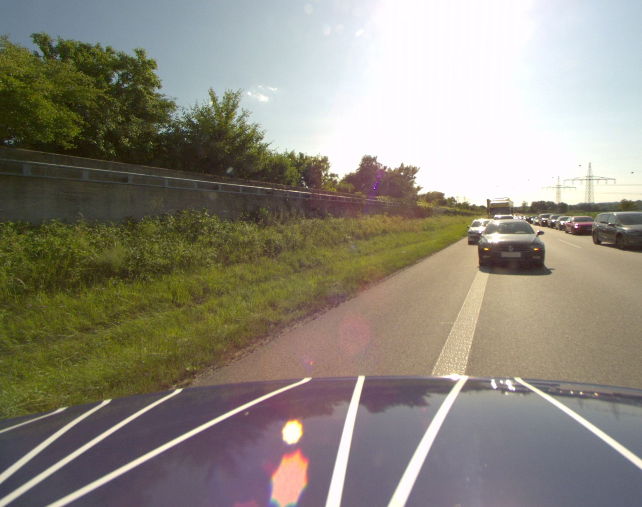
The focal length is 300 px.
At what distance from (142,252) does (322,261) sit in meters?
5.40

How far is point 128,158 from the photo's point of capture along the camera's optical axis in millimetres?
9345

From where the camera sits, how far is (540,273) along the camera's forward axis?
7.85 meters

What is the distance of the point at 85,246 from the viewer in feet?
20.5

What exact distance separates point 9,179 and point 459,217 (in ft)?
191

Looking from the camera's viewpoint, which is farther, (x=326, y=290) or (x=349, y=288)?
(x=349, y=288)

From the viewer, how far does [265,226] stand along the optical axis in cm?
1125

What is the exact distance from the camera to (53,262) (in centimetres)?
585

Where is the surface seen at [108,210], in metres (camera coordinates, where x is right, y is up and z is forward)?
(-4.72, 1.00, 7.55)

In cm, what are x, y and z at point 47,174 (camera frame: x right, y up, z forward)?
(-508, 152, 640)

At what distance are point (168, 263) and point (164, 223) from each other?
1.62 meters

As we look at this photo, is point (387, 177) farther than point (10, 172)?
Yes

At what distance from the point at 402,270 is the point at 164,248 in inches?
260

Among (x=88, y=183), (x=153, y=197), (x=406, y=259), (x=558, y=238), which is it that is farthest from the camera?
(x=558, y=238)

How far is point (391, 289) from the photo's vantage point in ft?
23.9

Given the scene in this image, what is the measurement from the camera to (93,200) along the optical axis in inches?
287

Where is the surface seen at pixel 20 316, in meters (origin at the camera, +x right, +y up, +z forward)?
(-4.23, -0.86, 5.11)

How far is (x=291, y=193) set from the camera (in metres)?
13.1

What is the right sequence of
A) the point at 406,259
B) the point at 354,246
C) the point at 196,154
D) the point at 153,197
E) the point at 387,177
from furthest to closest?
the point at 387,177
the point at 354,246
the point at 406,259
the point at 196,154
the point at 153,197

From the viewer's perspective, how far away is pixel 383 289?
24.3 ft

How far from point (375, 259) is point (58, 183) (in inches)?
382

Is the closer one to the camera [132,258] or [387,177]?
[132,258]

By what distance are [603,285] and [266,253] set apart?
8893 mm
